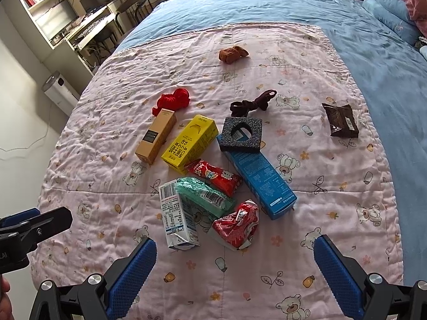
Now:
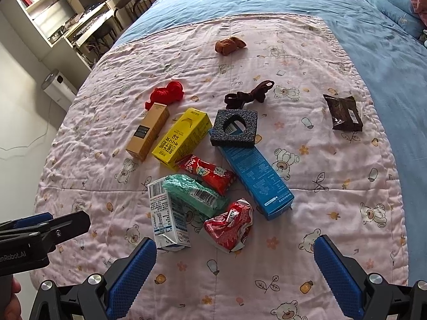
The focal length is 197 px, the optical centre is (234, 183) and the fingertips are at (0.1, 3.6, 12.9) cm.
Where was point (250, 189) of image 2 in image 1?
[257, 191]
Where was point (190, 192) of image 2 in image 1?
[200, 194]
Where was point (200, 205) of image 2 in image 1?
[210, 206]
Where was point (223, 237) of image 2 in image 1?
[231, 235]
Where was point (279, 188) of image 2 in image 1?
[283, 190]
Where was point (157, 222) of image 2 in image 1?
[169, 222]
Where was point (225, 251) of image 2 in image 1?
[232, 249]
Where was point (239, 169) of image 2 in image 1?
[247, 172]
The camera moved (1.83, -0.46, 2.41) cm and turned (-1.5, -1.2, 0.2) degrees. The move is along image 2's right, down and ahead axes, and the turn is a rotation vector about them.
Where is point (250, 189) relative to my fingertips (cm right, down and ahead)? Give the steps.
In image 1: (257, 191)
Lens distortion: small
With the camera's turn undone = (257, 191) rotated by (1.5, 1.2, -0.2) degrees = (261, 186)
Disparity in x = 261 − 250 = 11 px
Pixels from centre = 261 − 234 = 27 px
Depth = (focal length × move right − pixels from centre × move ahead) ÷ disparity = (197 × 1.83 − 27 × 2.41) ÷ 11 = (360.51 − 65.07) ÷ 11 = 295.44 ÷ 11 = 26.9 cm
Right of the camera = (x − centre x) × depth ÷ focal length = (250 − 234) × 26.9 ÷ 197 = 2.2 cm
Down from the camera = (y − centre y) × depth ÷ focal length = (189 − 183) × 26.9 ÷ 197 = 0.8 cm
Offset = (right, down, depth) − fingertips = (2.2, 0.8, 26.9) − (0.1, 3.6, 12.9) = (2.1, -2.8, 14.0) cm
Would closing now pinch that exact spot? no
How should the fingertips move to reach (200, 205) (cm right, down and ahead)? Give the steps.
In image 1: (210, 206)
Lens distortion: small
With the camera's turn undone = (210, 206) rotated by (1.5, 1.2, -0.2) degrees = (214, 201)
Disparity in x = 214 − 200 = 14 px
Pixels from centre = 214 − 234 = -20 px
Depth = (focal length × move right − pixels from centre × move ahead) ÷ disparity = (197 × 1.83 − (-20) × 2.41) ÷ 14 = (360.51 − (-48.2)) ÷ 14 = 408.71 ÷ 14 = 29.2 cm
Right of the camera = (x − centre x) × depth ÷ focal length = (200 − 234) × 29.2 ÷ 197 = -5.0 cm
Down from the camera = (y − centre y) × depth ÷ focal length = (205 − 183) × 29.2 ÷ 197 = 3.3 cm
Offset = (right, down, depth) − fingertips = (-5.0, 3.3, 29.2) − (0.1, 3.6, 12.9) = (-5.1, -0.3, 16.3) cm
Would closing now pinch that exact spot? no
